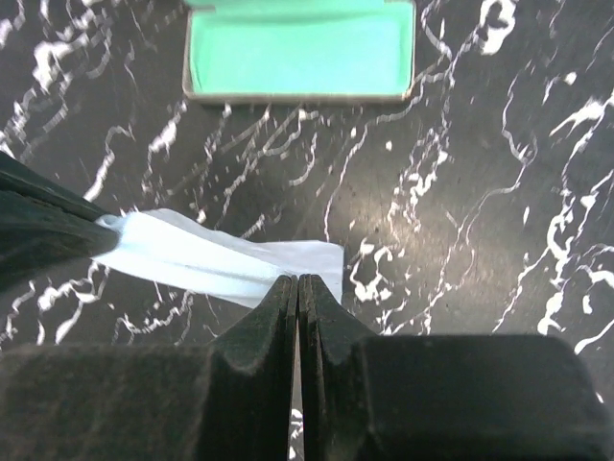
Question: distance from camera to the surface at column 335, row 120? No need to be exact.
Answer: About 0.27 metres from the camera.

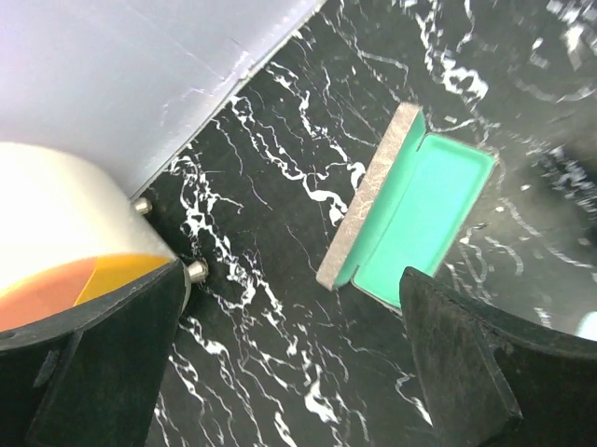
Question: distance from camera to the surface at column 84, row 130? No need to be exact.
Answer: About 0.39 metres from the camera.

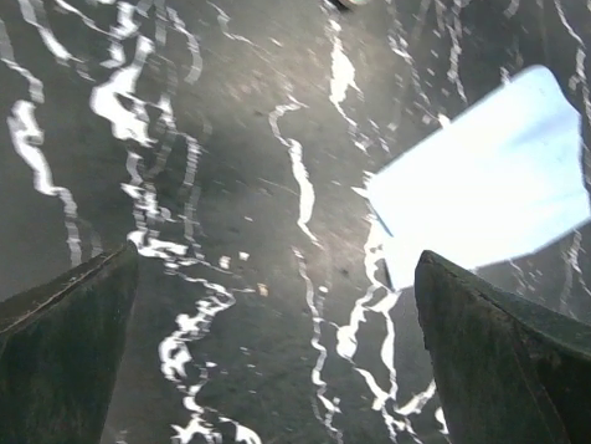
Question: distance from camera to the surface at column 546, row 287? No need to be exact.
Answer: About 0.32 metres from the camera.

